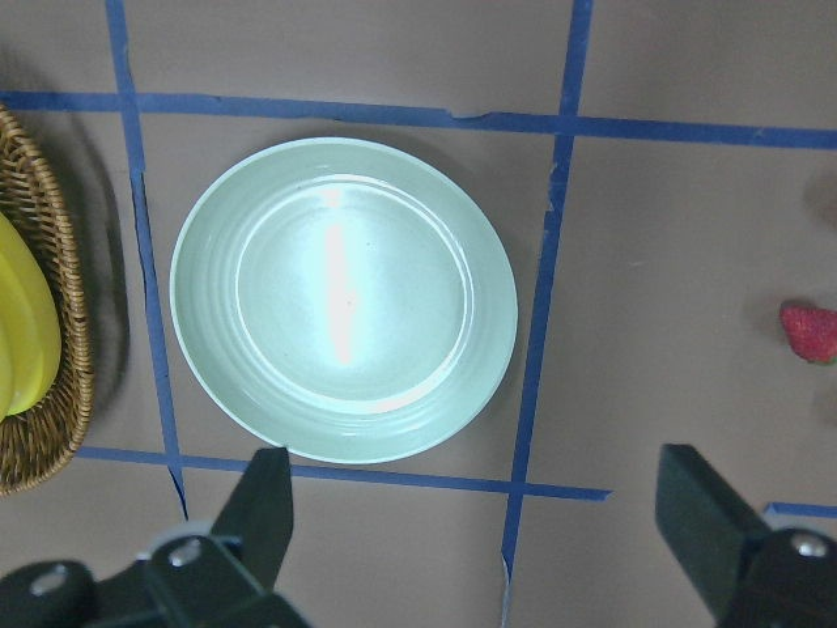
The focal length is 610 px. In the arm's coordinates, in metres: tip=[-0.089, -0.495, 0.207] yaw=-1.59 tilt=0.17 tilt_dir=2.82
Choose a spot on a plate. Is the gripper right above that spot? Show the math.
Plate: at (344, 297)
Spot straight below the gripper: (473, 257)
Error right in the picture ~ -0.076 m
Error up in the picture ~ -0.027 m
Picture right, in the arm's axes = (cos(yaw), sin(yaw)) = (cos(-1.59), sin(-1.59)) = (-0.019, -1.000)
Picture up, in the arm's axes = (-sin(yaw), cos(yaw)) = (1.000, -0.019)
Move = error right * picture right + error up * picture up = -0.076 * (-0.019, -1.000) + (-0.027) * (1.000, -0.019) = (-0.026, 0.077) m
Goal = tip + move = (-0.089, -0.495) + (-0.026, 0.077) = (-0.115, -0.418) m
Length of the move = sqrt((-0.026)**2 + 0.077**2) = 0.081 m
Lined up (within 0.02 m)? 0.081 >= 0.02, so no
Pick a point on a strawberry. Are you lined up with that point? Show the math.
Strawberry: at (808, 326)
Spot straight below the gripper: (473, 257)
Error right in the picture ~ 0.185 m
Error up in the picture ~ -0.038 m
Picture right, in the arm's axes = (cos(yaw), sin(yaw)) = (cos(-1.59), sin(-1.59)) = (-0.019, -1.000)
Picture up, in the arm's axes = (-sin(yaw), cos(yaw)) = (1.000, -0.019)
Move = error right * picture right + error up * picture up = 0.185 * (-0.019, -1.000) + (-0.038) * (1.000, -0.019) = (-0.042, -0.184) m
Goal = tip + move = (-0.089, -0.495) + (-0.042, -0.184) = (-0.131, -0.679) m
Length of the move = sqrt((-0.042)**2 + (-0.184)**2) = 0.189 m
Lined up (within 0.02 m)? 0.189 >= 0.02, so no
